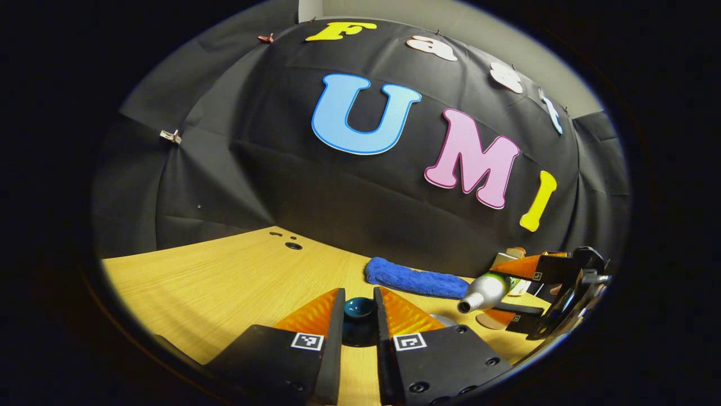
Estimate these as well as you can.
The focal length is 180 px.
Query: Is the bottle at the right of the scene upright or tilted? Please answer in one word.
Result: Tilted
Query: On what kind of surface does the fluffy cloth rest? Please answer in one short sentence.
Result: It rests on a light wooden tabletop.
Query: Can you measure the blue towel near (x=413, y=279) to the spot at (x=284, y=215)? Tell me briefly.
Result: Around 49.6 cm, point to point.
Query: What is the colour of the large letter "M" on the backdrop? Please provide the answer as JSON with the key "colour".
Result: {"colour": "pink"}
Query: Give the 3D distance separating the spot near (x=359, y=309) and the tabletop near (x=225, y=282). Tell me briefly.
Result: I get 24.1 cm.
